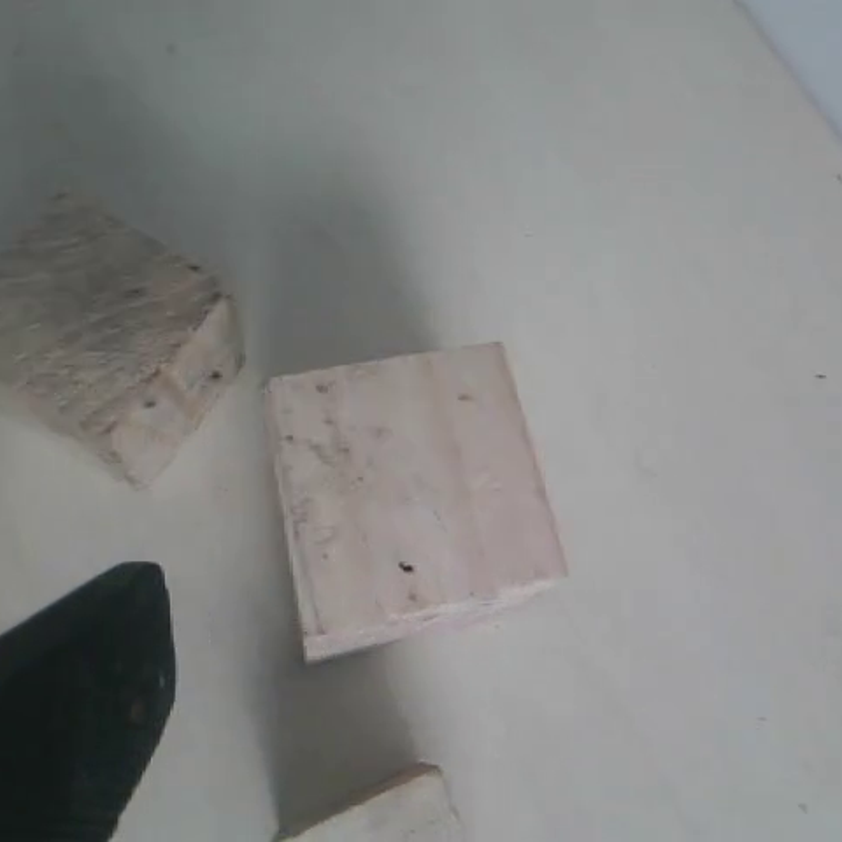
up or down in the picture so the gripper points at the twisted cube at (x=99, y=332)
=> up
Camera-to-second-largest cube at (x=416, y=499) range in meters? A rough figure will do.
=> around 0.20 m
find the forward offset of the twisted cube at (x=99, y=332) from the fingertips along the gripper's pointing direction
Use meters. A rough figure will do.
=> around 0.10 m
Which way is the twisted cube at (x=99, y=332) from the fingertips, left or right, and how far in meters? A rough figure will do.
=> left: 0.10 m
